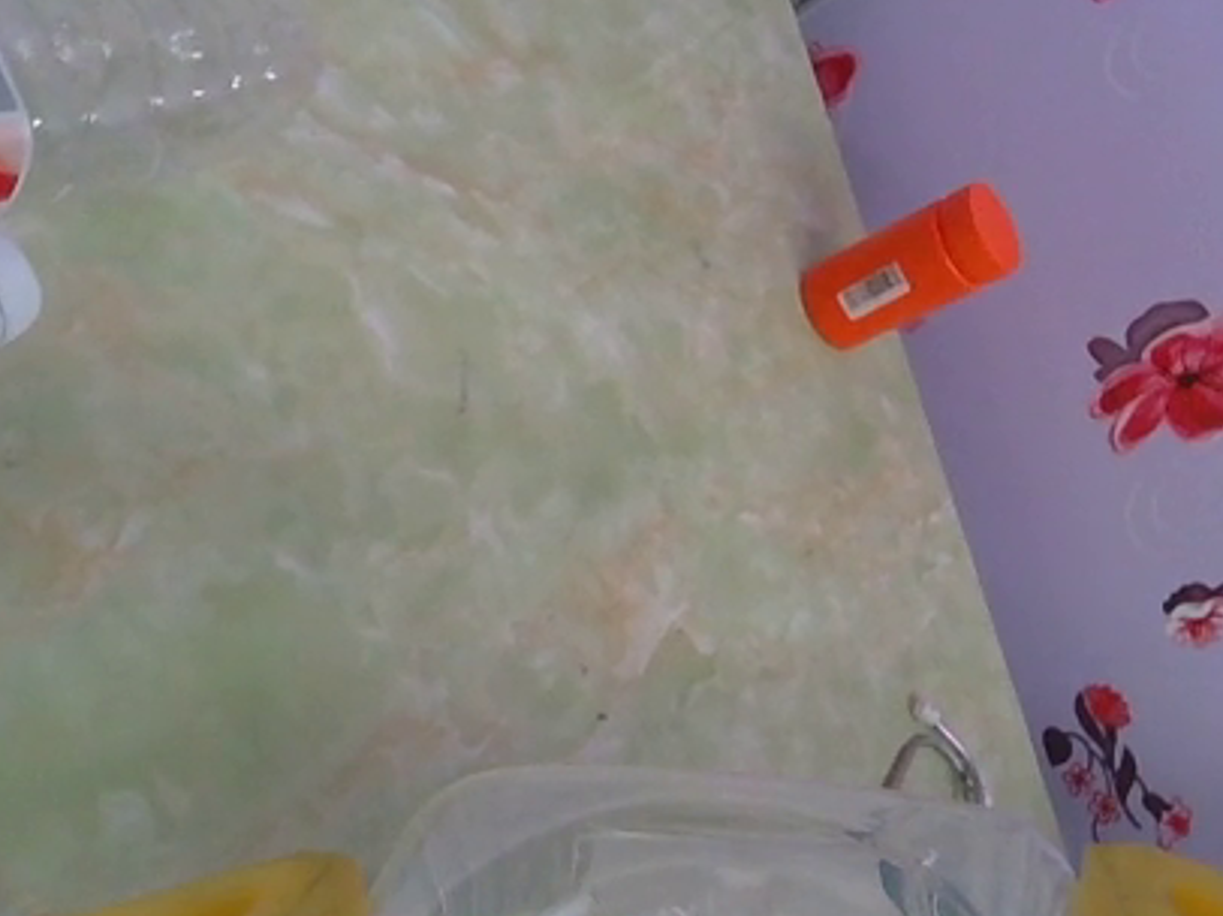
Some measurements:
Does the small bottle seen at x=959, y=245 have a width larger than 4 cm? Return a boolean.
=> true
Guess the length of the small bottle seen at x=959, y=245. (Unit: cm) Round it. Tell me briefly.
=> Along its longest axis, the small bottle seen at x=959, y=245 measures 12 cm.
